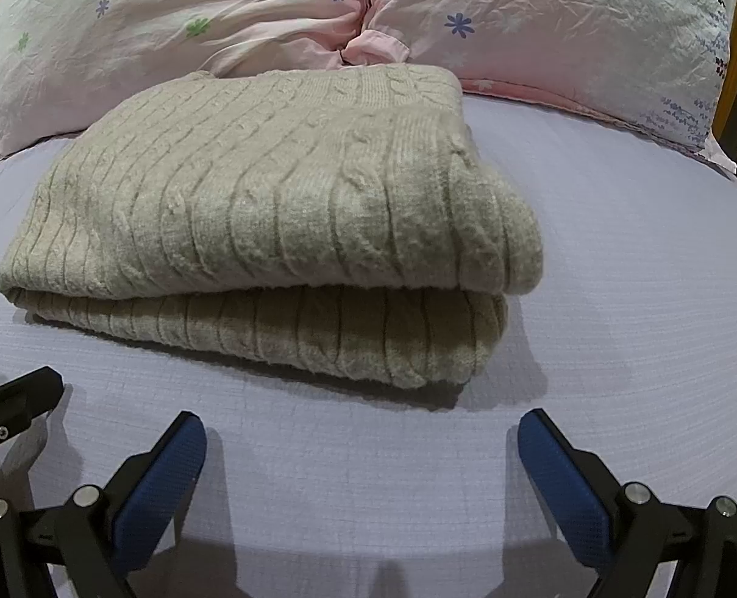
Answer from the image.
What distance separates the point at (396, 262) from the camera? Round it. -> 9 centimetres
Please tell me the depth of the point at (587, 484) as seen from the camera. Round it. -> 7 centimetres
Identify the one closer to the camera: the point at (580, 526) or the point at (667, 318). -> the point at (580, 526)
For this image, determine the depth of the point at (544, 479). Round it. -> 9 centimetres
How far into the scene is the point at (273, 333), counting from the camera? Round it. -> 11 centimetres
